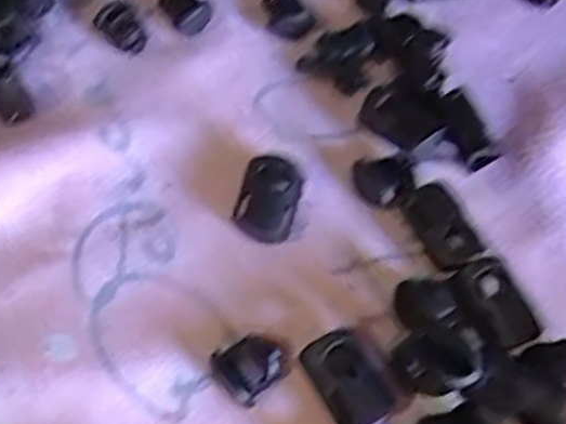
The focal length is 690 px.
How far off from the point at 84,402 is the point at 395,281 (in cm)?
7.7

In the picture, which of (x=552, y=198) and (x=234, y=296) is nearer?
(x=234, y=296)

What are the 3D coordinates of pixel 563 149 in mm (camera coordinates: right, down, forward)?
(69, -16, 189)

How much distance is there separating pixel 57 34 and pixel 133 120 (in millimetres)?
35

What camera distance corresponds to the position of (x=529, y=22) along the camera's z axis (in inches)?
8.07

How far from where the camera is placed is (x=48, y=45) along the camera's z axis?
7.00 inches

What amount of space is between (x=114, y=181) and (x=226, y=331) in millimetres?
46

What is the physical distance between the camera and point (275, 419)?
15.7 centimetres

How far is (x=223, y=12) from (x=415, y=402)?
11.0 centimetres

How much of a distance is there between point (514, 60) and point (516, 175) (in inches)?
1.42

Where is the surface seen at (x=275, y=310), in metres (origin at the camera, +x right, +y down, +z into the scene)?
(-0.002, 0.023, 0.163)

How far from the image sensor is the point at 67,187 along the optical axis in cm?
16.5

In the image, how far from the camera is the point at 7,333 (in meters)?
0.15

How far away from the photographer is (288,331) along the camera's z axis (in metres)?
0.16

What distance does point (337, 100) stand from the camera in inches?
7.42

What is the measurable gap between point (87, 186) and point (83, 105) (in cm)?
2.3

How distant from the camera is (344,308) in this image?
167 millimetres

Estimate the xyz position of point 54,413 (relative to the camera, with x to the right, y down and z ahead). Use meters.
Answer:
(-0.050, 0.044, 0.147)

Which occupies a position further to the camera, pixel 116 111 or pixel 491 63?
pixel 491 63

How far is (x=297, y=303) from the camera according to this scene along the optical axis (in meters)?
0.17

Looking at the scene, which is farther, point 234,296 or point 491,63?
point 491,63
